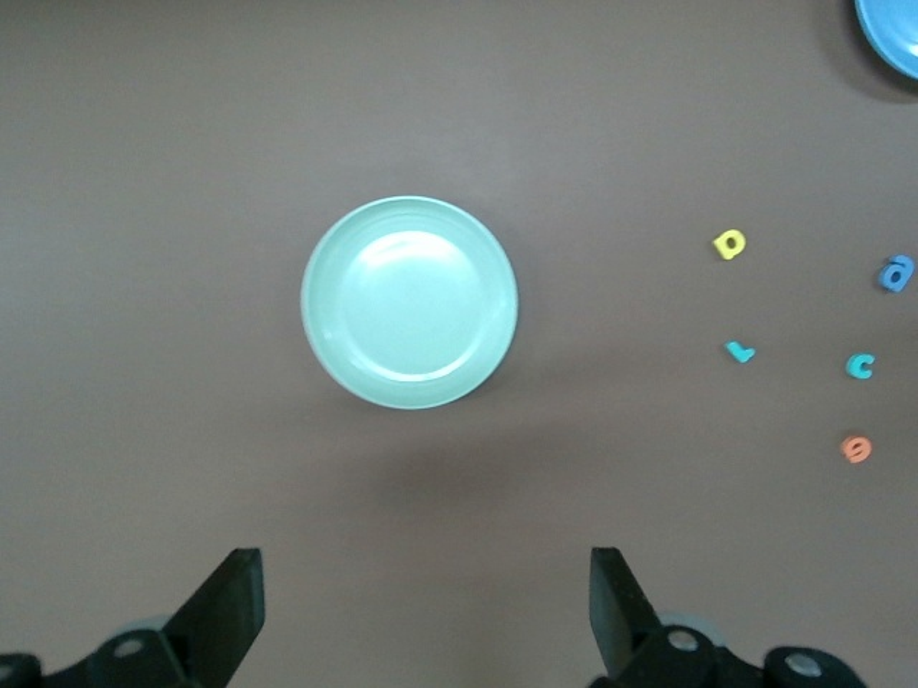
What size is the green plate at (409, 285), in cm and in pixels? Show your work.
Real span ≈ 19.8 cm
Opposite edges: (301, 302), (517, 302)
Span in pixels = 517 - 301 = 216 px
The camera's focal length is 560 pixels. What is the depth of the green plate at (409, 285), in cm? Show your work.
Distance = focal length * real span / span in pixels = 560 * 19.8 / 216 = 51.3 cm
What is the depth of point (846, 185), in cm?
53.0
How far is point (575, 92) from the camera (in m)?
0.513
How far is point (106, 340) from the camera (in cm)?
53.8
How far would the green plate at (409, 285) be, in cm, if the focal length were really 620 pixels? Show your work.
Distance = focal length * real span / span in pixels = 620 * 19.8 / 216 = 56.8 cm
